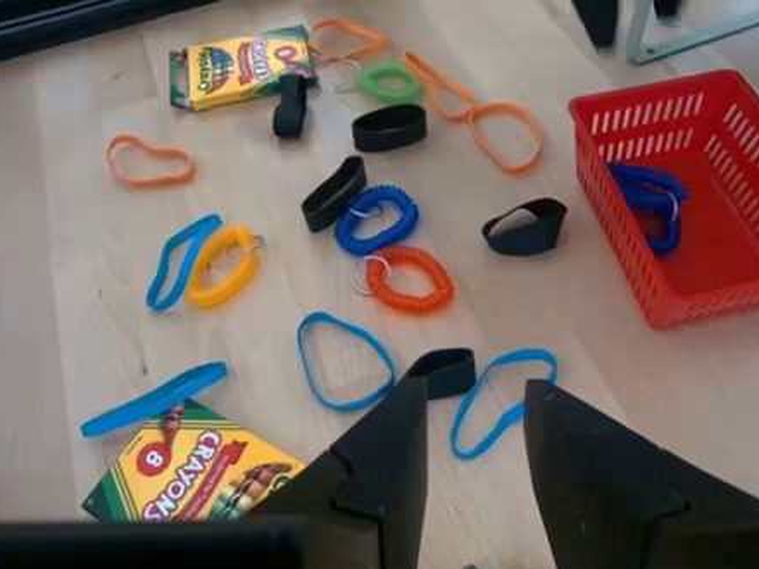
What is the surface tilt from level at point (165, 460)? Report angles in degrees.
1

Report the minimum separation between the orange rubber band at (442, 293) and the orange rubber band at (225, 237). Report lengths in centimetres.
6.9

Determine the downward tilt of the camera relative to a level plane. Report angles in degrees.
56

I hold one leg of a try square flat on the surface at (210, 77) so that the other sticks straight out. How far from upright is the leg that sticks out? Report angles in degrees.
1

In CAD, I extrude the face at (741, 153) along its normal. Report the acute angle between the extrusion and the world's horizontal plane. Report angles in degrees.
9

